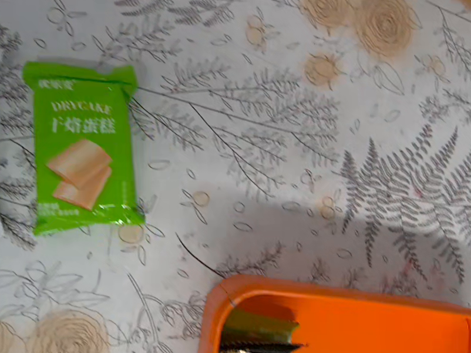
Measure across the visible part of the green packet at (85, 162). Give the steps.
True span ≈ 7.6 cm
Edge pixels: (78, 67), (90, 223)
Apparent span = sqrt((90 - 78)^2 + (223 - 67)^2) = 156 px
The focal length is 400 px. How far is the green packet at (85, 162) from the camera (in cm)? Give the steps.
Distance = focal length * true span / apparent span = 400 * 7.6 / 156 = 19.5 cm
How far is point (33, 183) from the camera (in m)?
0.21
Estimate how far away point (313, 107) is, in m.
0.25
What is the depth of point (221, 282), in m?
0.23
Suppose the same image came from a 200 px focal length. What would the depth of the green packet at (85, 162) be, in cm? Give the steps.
Distance = focal length * true span / apparent span = 200 * 7.6 / 156 = 9.7 cm
